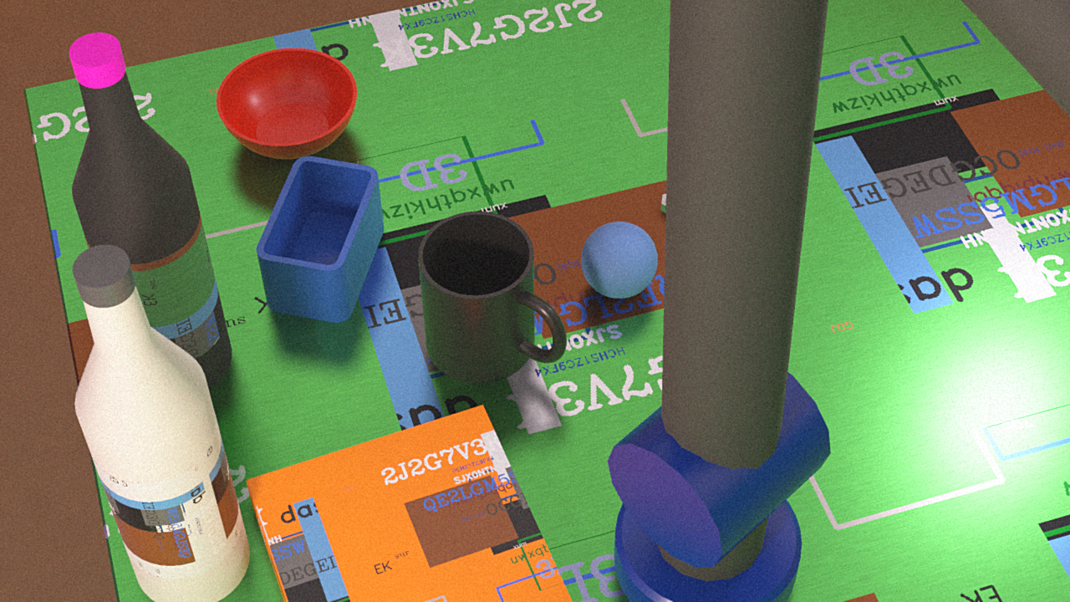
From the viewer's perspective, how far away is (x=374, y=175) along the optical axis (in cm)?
127.9

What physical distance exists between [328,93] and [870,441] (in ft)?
1.717

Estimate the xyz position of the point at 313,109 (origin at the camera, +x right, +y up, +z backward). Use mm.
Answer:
(-182, 156, -1402)

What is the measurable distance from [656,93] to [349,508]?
1.564 ft

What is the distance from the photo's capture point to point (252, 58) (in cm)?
138.6

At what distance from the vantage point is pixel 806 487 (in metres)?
1.172

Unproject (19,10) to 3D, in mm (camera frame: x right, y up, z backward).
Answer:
(-763, 430, -2537)

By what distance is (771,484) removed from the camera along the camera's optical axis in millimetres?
1006

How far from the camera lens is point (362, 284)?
4.223ft

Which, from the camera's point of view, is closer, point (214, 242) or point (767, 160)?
point (767, 160)

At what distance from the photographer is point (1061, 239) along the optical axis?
131.3 cm

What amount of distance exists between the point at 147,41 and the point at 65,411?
66.1 cm

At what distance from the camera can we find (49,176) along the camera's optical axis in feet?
4.468

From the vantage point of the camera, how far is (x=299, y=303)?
1258mm

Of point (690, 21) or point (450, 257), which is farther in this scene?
point (450, 257)

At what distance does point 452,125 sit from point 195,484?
18.57 inches

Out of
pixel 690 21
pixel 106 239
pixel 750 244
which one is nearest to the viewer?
pixel 690 21
